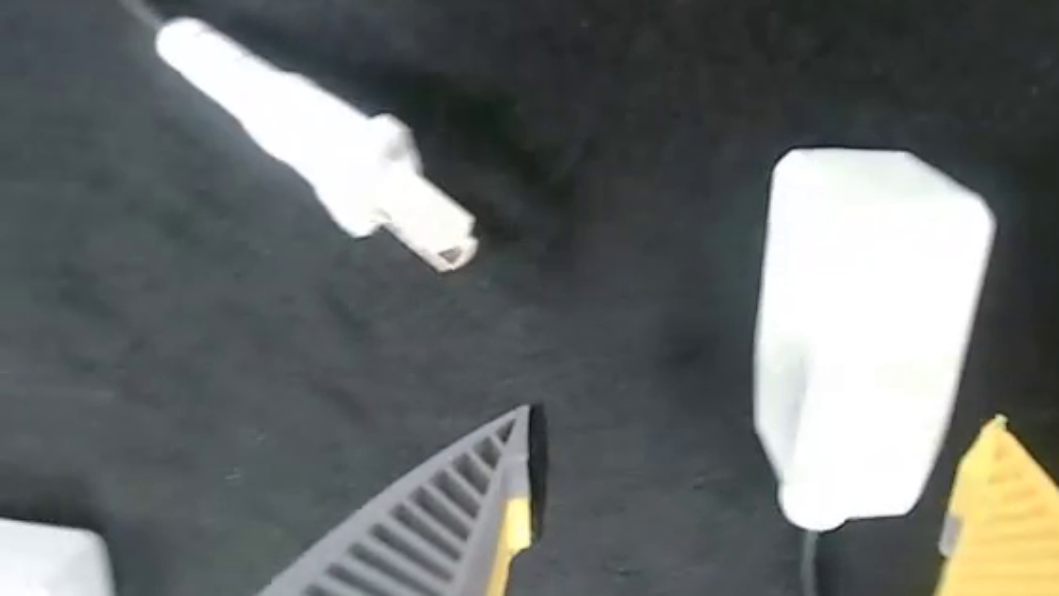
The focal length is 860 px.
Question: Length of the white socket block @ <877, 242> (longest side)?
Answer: 5.5 cm

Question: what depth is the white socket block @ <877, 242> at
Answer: 11.2 cm

